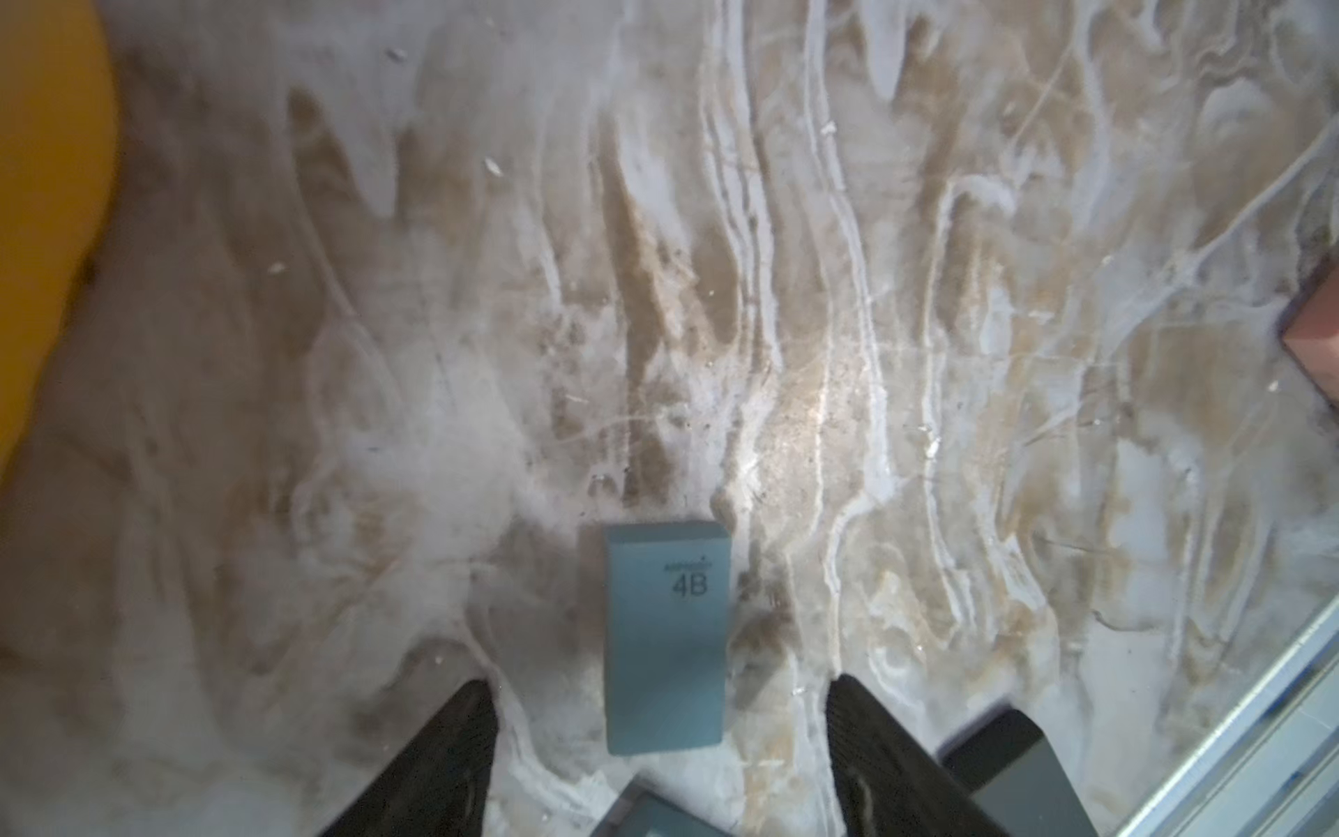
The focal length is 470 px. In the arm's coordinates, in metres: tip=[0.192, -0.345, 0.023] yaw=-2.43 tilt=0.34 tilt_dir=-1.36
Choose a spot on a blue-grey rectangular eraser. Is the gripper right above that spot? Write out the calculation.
Blue-grey rectangular eraser: pixel (667, 626)
Where the gripper would land: (662, 697)
Error right in the picture ~ 0.001 m
Error up in the picture ~ 0.015 m
Picture right, in the arm's axes = (cos(yaw), sin(yaw)) = (cos(-2.43), sin(-2.43)) = (-0.757, -0.653)
Picture up, in the arm's axes = (-sin(yaw), cos(yaw)) = (0.653, -0.757)
Move = error right * picture right + error up * picture up = 0.001 * (-0.757, -0.653) + 0.015 * (0.653, -0.757) = (0.009, -0.012) m
New position = tip + move = (0.192, -0.345) + (0.009, -0.012) = (0.201, -0.357) m
Length of the move = sqrt(0.009**2 + (-0.012)**2) = 0.015 m
Lined up (within 0.02 m)? 0.015 < 0.02, so yes
